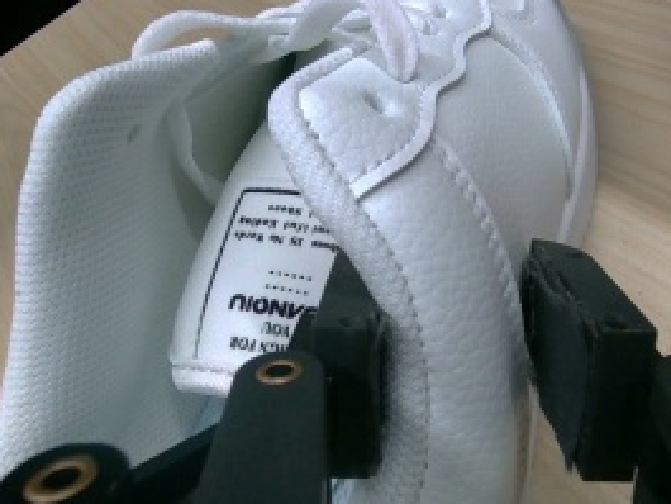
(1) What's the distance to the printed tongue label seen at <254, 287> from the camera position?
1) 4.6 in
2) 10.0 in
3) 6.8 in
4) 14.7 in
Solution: 1
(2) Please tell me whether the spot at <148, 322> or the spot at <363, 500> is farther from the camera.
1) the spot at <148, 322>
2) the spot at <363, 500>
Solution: 1
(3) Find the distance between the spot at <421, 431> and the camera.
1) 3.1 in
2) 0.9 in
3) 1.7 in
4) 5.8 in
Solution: 1
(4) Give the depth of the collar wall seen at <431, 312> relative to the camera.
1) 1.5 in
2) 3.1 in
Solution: 2
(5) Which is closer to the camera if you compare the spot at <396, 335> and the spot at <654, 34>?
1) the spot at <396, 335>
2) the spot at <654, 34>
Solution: 1
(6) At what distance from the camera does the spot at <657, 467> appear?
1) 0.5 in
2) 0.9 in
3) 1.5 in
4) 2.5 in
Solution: 4
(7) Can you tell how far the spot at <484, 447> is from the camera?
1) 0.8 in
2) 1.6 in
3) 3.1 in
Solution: 3
